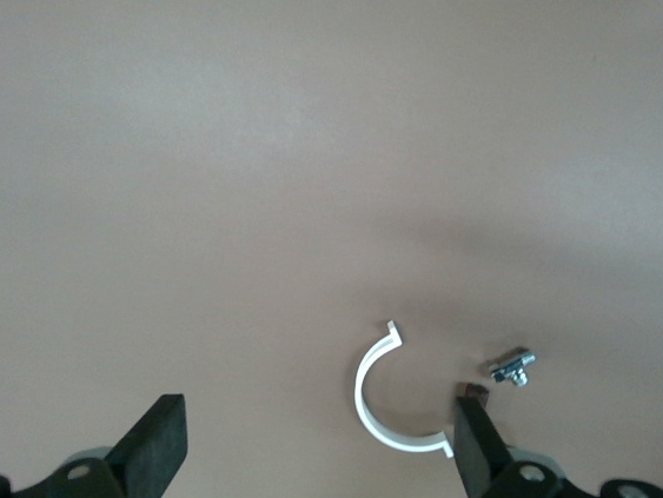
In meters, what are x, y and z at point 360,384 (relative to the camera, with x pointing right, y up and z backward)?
(0.039, -0.178, -0.597)

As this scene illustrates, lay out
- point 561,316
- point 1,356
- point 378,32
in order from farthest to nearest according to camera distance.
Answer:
point 1,356, point 561,316, point 378,32

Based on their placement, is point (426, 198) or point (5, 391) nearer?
point (426, 198)

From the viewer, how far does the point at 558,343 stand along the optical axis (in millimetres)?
588

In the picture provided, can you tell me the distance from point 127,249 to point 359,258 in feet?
1.00

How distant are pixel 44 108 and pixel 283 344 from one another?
426mm

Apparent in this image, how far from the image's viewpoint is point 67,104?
1.904 ft

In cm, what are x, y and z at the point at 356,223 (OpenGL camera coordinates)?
(3.2, 3.3, -58.0)

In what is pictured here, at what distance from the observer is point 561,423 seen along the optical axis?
0.61m

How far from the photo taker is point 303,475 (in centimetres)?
64.6

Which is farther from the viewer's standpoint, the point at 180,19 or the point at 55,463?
the point at 55,463

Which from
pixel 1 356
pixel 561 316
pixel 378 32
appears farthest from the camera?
pixel 1 356

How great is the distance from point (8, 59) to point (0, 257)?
0.831 ft

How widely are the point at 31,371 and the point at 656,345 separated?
0.85m

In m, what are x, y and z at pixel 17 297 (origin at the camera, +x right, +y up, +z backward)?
(-0.425, -0.066, -0.629)

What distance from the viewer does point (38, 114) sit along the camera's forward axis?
0.58 m

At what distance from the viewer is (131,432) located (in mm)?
128

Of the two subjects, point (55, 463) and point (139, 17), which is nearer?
point (139, 17)

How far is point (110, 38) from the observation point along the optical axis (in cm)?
56.3

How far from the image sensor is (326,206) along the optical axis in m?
0.58

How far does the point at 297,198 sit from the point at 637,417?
1.785ft

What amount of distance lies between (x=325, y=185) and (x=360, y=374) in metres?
0.25

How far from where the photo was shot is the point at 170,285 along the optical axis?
0.61m
